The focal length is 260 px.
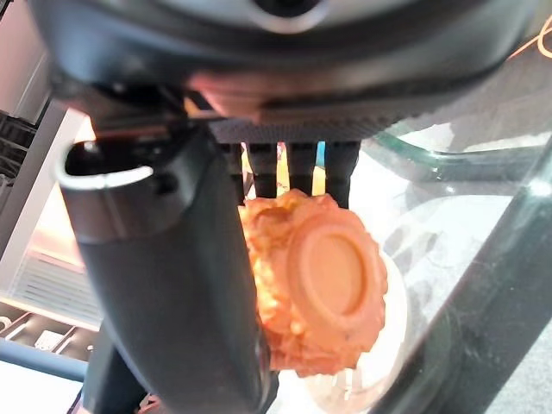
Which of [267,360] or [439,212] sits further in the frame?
[439,212]

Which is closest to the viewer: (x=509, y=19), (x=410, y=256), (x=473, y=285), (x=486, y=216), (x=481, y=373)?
(x=509, y=19)

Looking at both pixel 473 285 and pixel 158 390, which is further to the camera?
pixel 473 285

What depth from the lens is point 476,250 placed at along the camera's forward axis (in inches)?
9.79

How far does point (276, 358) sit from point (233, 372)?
0.03 meters

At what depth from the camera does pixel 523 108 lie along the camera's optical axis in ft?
0.89

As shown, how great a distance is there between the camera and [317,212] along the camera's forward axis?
0.376 ft

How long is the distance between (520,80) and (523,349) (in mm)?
278

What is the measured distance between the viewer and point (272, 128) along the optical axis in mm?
84

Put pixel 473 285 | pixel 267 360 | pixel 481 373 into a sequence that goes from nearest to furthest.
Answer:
pixel 267 360 → pixel 481 373 → pixel 473 285

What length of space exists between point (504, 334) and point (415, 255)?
110 mm

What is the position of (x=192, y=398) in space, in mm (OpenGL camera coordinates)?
(-22, -51, -72)

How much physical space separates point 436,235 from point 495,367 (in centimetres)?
13.8

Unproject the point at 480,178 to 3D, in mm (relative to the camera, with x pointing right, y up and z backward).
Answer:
(224, 37, -284)

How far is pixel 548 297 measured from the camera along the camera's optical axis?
7.42 inches

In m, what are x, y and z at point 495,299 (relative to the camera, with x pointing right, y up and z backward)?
(0.184, -0.072, -0.217)

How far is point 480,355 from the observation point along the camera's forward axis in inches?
8.00

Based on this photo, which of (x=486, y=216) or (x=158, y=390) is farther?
(x=486, y=216)

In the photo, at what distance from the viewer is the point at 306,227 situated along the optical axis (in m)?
0.11

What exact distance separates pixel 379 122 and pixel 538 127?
0.965 feet

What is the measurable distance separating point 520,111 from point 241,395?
36.7 centimetres

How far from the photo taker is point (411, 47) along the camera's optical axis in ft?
0.14

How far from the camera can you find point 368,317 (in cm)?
10.8
